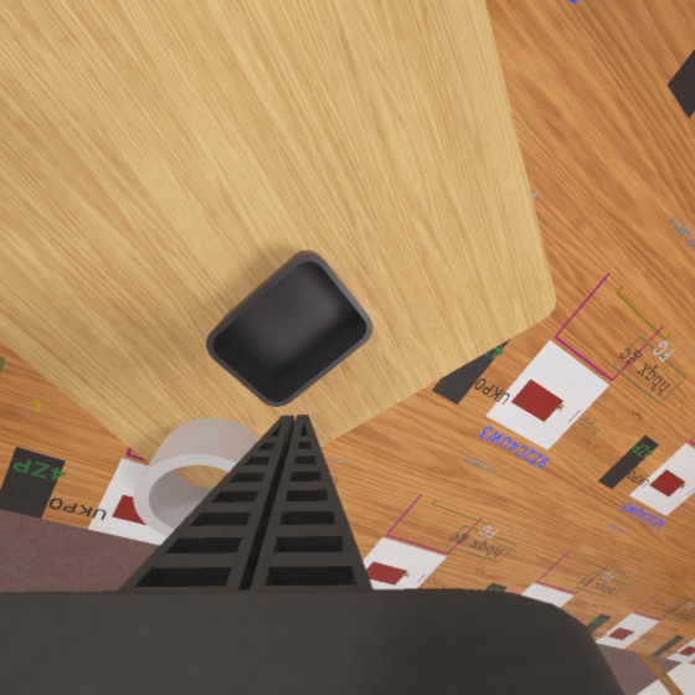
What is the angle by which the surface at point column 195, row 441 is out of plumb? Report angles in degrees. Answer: 0
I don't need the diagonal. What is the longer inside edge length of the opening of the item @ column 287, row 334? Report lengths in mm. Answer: 94
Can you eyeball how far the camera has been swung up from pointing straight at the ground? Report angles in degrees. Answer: 23
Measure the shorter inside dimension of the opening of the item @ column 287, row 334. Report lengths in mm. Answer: 68
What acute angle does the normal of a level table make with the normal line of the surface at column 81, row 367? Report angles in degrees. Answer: 0
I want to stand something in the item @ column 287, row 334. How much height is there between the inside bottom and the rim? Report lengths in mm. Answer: 44
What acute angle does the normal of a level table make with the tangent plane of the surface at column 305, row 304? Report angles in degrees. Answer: 90
